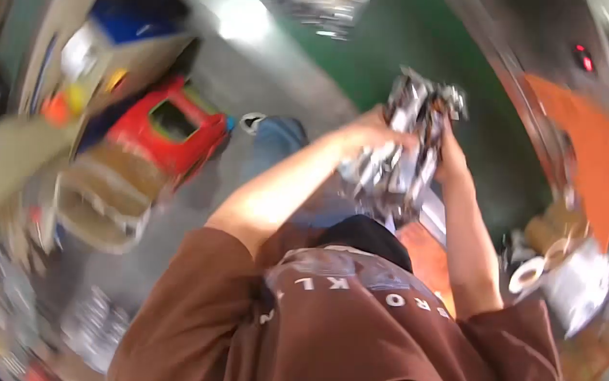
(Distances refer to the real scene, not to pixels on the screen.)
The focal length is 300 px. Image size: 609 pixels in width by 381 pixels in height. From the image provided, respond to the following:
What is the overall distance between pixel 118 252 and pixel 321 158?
653 millimetres

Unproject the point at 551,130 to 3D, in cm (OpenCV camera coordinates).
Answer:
(66.6, -14.5, 58.8)

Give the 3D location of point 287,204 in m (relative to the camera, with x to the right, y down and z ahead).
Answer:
(-0.023, 0.018, 0.389)

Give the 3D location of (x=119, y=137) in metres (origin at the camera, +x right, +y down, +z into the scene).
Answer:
(-0.610, -0.154, 0.827)

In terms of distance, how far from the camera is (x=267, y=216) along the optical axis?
0.367 meters

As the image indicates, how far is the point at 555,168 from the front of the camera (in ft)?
2.150

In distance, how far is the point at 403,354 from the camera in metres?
0.176

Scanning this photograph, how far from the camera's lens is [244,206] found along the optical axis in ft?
1.187

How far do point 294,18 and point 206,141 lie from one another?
2.311 ft

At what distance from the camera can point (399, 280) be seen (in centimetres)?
28.3

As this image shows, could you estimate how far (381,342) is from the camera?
180mm

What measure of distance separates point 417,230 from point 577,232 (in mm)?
536

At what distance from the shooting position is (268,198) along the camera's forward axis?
1.259ft

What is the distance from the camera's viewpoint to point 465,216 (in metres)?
0.443

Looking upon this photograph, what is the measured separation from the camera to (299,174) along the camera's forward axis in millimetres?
412
